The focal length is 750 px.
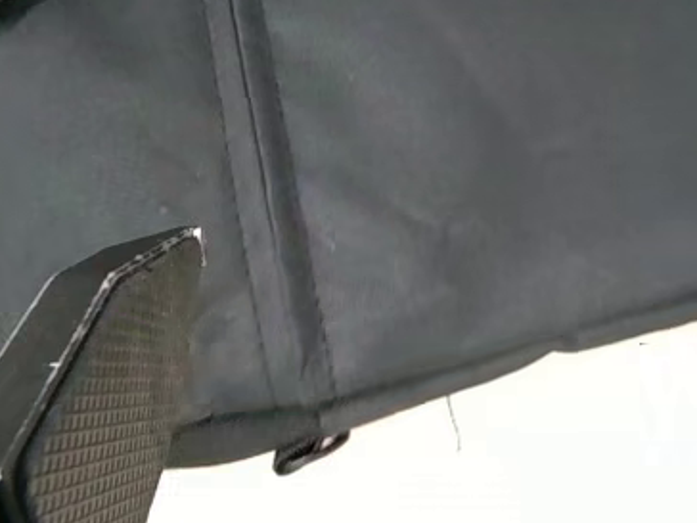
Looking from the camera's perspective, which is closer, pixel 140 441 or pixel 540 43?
pixel 140 441

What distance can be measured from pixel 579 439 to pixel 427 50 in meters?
0.114

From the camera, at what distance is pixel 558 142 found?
200 mm

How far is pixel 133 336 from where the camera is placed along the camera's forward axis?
80mm

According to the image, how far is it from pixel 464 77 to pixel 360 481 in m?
0.112

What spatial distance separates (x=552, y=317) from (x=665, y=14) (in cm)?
9.8

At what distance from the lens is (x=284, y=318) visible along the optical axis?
7.70 inches

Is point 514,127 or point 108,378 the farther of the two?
point 514,127

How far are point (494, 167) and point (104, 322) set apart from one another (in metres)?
0.145

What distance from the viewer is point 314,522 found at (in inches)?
7.16

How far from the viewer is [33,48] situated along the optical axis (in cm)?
23.7

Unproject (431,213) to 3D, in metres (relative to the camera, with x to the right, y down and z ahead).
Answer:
(0.022, -0.013, 0.199)

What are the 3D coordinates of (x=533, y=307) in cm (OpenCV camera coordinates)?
(4.6, 1.1, 18.8)

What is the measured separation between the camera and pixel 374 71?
216 millimetres

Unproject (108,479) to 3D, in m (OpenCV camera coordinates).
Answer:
(-0.023, 0.020, 0.075)

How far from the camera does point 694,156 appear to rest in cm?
19.2

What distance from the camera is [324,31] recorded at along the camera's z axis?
0.732 ft

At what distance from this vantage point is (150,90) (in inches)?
8.81

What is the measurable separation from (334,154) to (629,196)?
0.080 m

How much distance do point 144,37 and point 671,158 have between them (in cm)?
15.9
